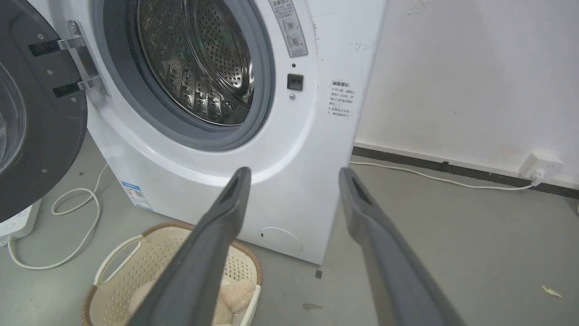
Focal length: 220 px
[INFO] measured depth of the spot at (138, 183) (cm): 60
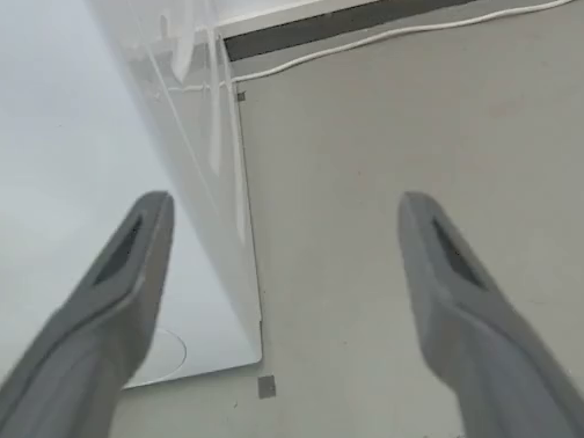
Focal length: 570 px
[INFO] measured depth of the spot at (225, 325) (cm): 47
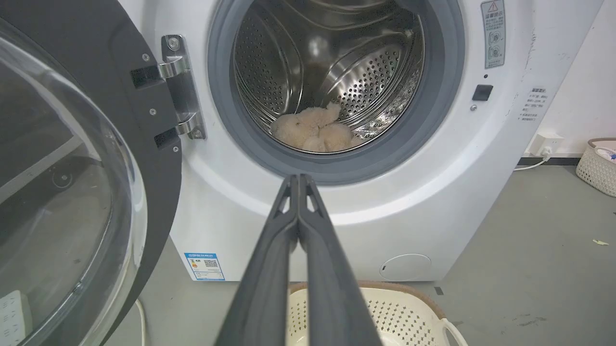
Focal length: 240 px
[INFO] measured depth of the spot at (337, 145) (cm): 53
